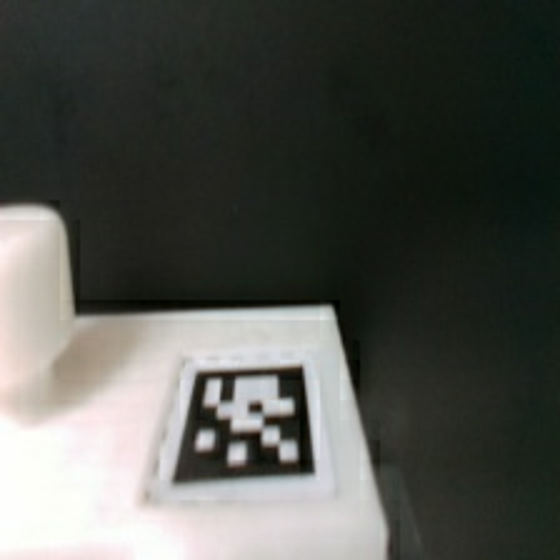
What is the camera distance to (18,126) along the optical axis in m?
0.09

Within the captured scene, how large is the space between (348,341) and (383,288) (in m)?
0.01

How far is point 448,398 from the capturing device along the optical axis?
10.1 centimetres

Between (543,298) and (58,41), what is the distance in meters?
0.12

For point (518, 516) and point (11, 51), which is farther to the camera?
point (518, 516)

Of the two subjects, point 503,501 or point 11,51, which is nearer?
point 11,51

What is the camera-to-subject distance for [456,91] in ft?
0.29

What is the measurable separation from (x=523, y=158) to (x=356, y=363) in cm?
4.7

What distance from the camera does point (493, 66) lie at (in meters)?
0.09

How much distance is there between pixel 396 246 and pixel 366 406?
2.4cm

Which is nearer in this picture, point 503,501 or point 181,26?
point 181,26

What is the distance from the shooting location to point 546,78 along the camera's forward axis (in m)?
0.09

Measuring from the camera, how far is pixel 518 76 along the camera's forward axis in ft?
0.29

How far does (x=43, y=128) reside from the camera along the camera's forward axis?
8.7 centimetres

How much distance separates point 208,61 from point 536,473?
4.06 inches

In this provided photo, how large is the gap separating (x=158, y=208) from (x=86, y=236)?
0.057 ft

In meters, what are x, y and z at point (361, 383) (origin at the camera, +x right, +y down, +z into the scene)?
(0.020, 0.015, 0.100)

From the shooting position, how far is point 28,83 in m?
0.09

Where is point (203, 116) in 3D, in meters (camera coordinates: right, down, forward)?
(-0.018, -0.020, 0.088)

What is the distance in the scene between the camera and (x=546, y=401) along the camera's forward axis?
0.10 meters

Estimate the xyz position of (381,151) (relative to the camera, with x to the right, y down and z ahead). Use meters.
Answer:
(0.022, -0.016, 0.090)
